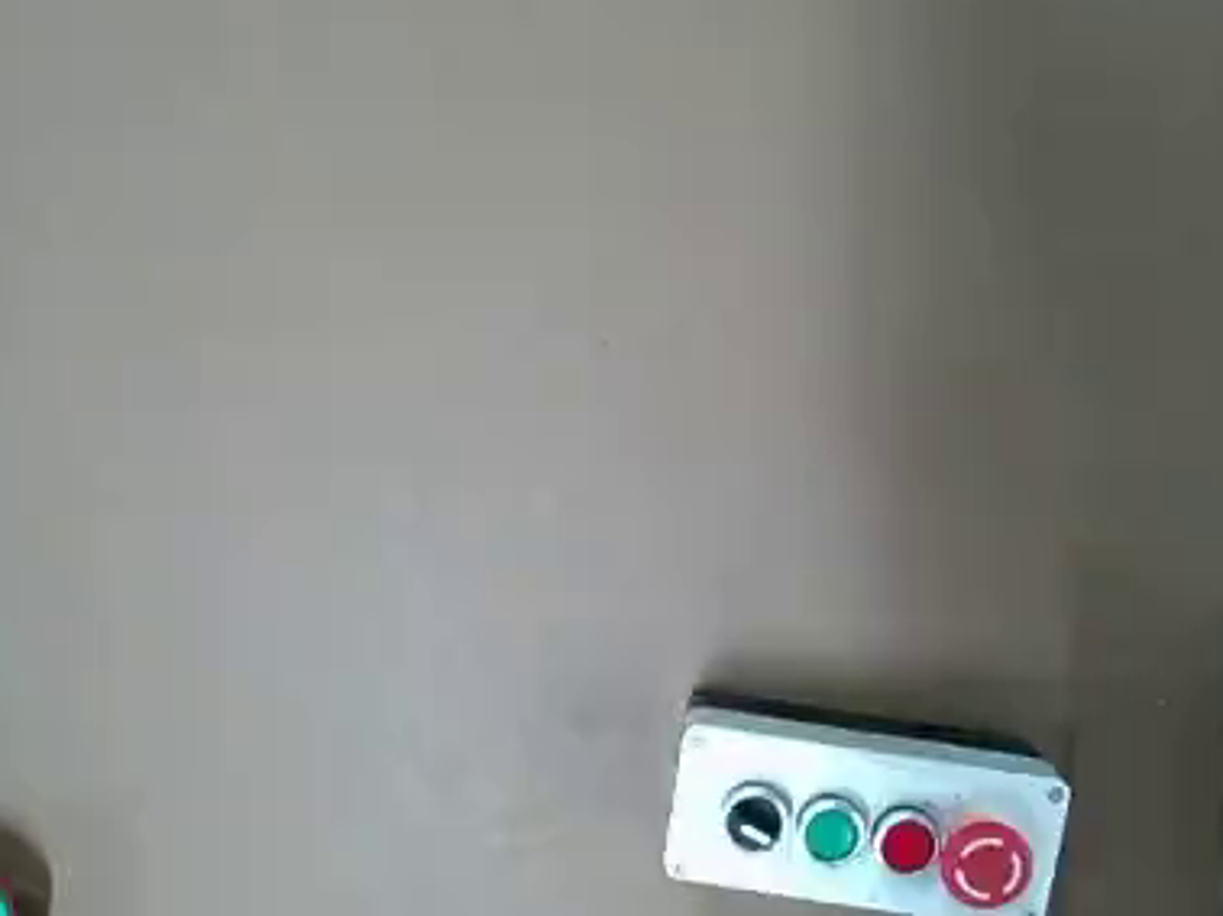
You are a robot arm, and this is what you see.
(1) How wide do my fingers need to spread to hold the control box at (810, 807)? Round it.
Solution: 8 centimeters.
